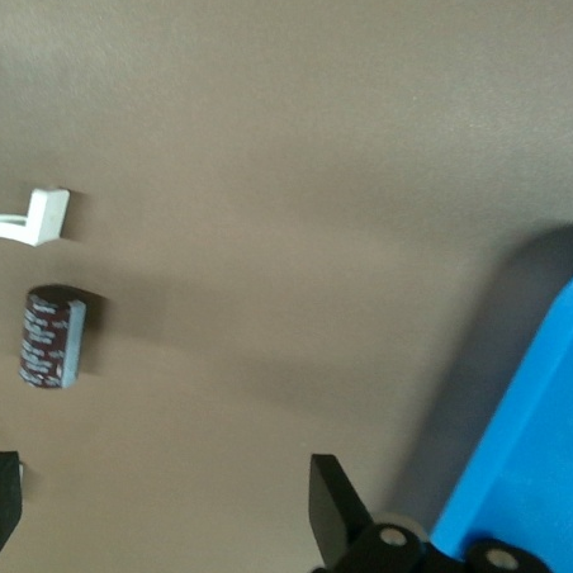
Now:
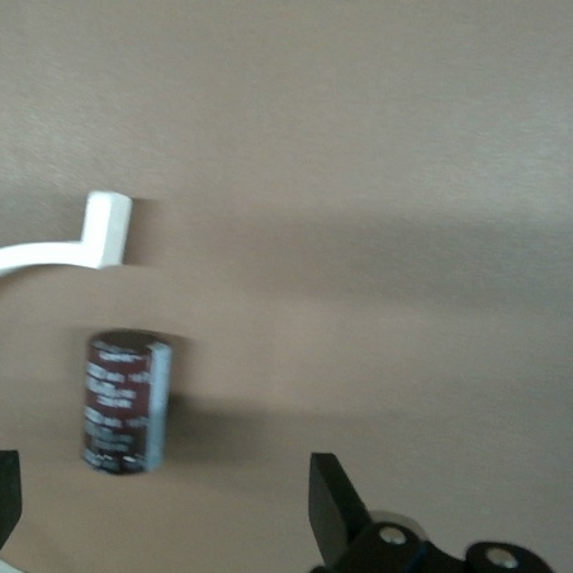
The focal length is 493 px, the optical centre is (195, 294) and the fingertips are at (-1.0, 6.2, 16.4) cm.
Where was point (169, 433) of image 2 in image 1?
[81, 362]
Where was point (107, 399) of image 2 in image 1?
[35, 336]
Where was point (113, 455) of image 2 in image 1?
[38, 374]
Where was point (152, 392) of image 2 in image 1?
[68, 335]
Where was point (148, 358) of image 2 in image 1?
[67, 312]
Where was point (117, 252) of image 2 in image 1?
[55, 230]
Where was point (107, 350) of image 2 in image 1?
[37, 303]
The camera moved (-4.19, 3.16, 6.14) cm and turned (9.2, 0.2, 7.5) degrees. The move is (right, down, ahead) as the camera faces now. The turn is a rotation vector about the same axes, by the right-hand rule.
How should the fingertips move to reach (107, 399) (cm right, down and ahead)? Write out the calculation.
Match in image 1: (35, 336)
Lens distortion: small
Without the rotation = (35, 336) rotated by (-9.2, -0.2, -7.5) degrees = (41, 439)
Disparity in x = 41 − 107 = -66 px
Pixels from centre = 41 − 195 = -154 px
Depth = (focal length × move right − pixels from centre × move ahead) ÷ disparity = (493 × (-4.19) − (-154) × 6.14) ÷ (-66) = (-2065.67 − (-945.56)) ÷ (-66) = -1120.11 ÷ (-66) = 17.0 cm
Right of the camera = (x − centre x) × depth ÷ focal length = (107 − 195) × 17.0 ÷ 493 = -3.0 cm
Down from the camera = (y − centre y) × depth ÷ focal length = (399 − 294) × 17.0 ÷ 493 = 3.6 cm
Offset = (right, down, depth) − fingertips = (-3.0, 3.6, 17.0) − (-1.0, 6.2, 16.4) = (-2.0, -2.6, 0.6) cm
Is that point where the fingertips would close? no
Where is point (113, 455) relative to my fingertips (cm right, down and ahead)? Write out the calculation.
Match in image 1: (38, 374)
Lens distortion: small
Without the rotation = (38, 374) rotated by (-9.2, -0.2, -7.5) degrees = (47, 479)
Disparity in x = 47 − 113 = -66 px
Pixels from centre = 47 − 195 = -148 px
Depth = (focal length × move right − pixels from centre × move ahead) ÷ disparity = (493 × (-4.19) − (-148) × 6.14) ÷ (-66) = (-2065.67 − (-908.72)) ÷ (-66) = -1156.95 ÷ (-66) = 17.5 cm
Right of the camera = (x − centre x) × depth ÷ focal length = (113 − 195) × 17.5 ÷ 493 = -2.9 cm
Down from the camera = (y − centre y) × depth ÷ focal length = (455 − 294) × 17.5 ÷ 493 = 5.7 cm
Offset = (right, down, depth) − fingertips = (-2.9, 5.7, 17.5) − (-1.0, 6.2, 16.4) = (-1.9, -0.5, 1.1) cm
Is that point where the fingertips would close? maybe
